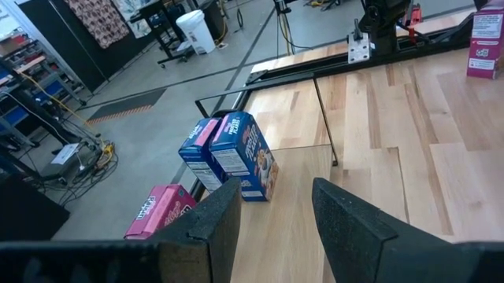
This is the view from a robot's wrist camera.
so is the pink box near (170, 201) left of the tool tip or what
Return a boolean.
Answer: True
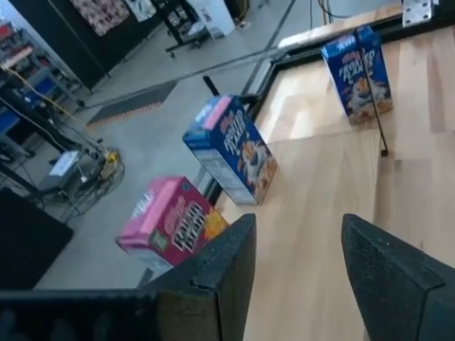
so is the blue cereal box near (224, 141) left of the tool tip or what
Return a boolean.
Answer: True
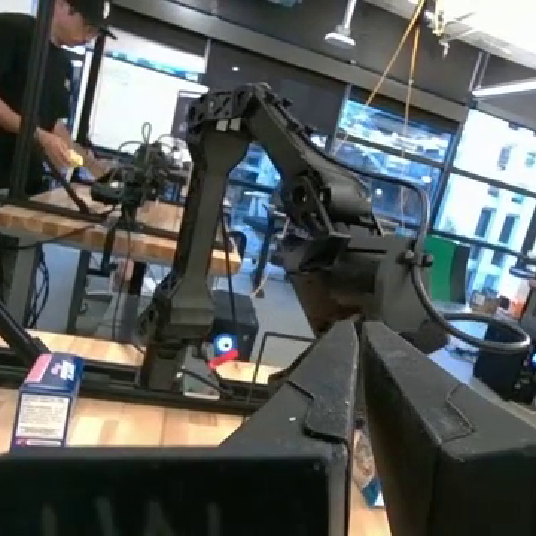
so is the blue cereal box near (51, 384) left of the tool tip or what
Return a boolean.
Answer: True
